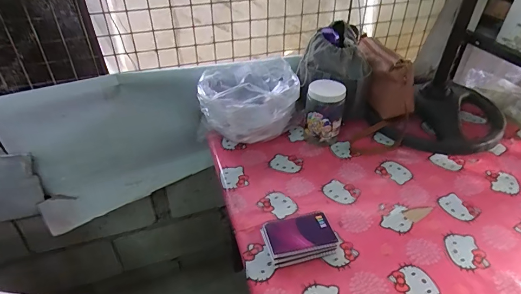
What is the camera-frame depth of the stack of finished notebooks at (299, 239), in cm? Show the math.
Edge pixels: (267, 246), (333, 229)
Real size across the line of sight ≈ 13.9 cm
Size in the image = √((333 − 267)² + (246 − 229)²) = 68 px
Focal length ≈ 350 px
Distance = focal length × real size / size in the image = 350 × 13.9 / 68 = 71.5 cm
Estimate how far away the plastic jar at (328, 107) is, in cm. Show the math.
Edge pixels: (329, 79), (319, 142)
Real size across the line of sight ≈ 17.5 cm
Size in the image = √((329 − 319)² + (142 − 79)²) = 64 px
Distance = focal length × real size / size in the image = 350 × 17.5 / 64 = 95.7 cm
